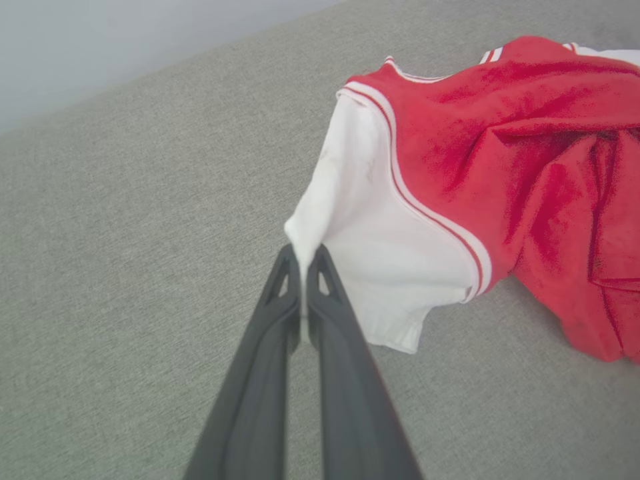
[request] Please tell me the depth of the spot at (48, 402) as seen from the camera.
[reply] 0.201 m
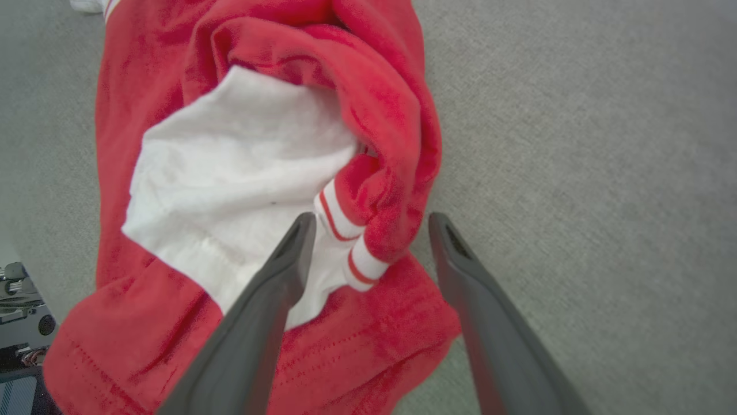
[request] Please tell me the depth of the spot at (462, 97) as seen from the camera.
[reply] 0.155 m
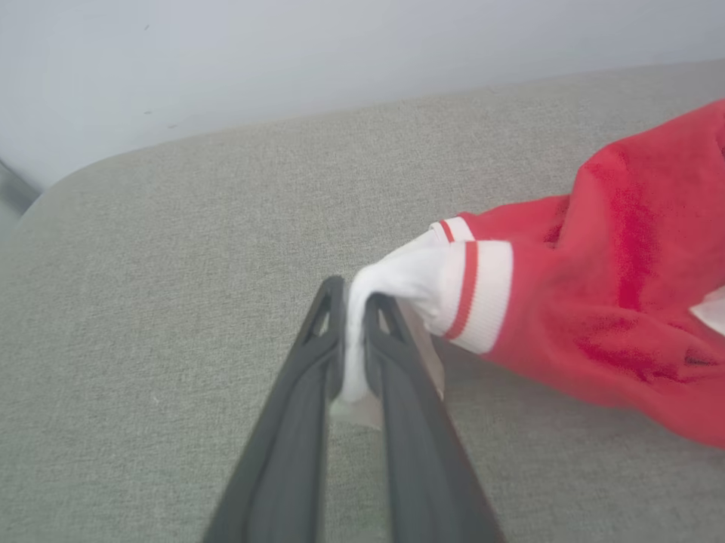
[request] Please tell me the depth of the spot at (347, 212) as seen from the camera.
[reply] 0.261 m
